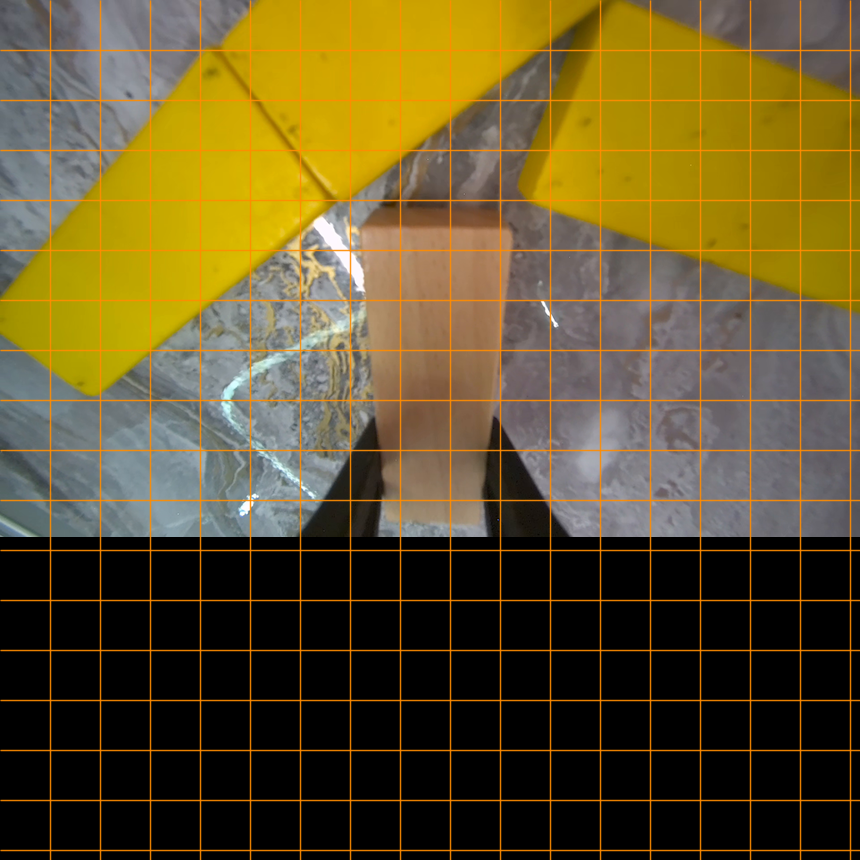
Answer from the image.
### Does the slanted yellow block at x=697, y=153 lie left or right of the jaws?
right

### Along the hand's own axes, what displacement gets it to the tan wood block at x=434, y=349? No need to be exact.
right 0.00 m, up 0.04 m, back 0.01 m

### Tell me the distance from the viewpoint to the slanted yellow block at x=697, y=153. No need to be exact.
~0.05 m

